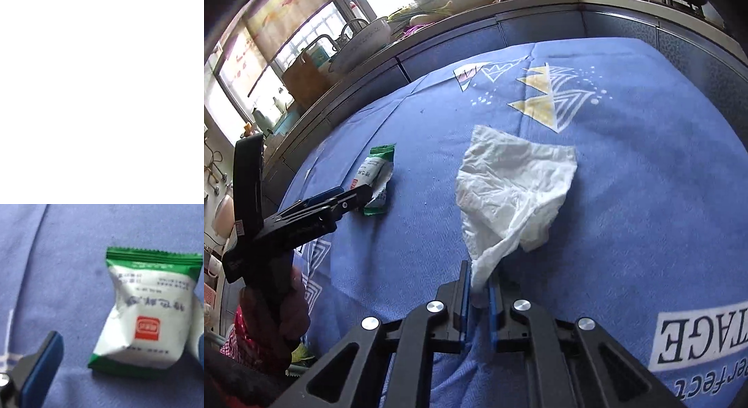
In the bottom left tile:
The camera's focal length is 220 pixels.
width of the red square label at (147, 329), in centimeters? 1.2
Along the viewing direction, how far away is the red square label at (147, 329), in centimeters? 11.0
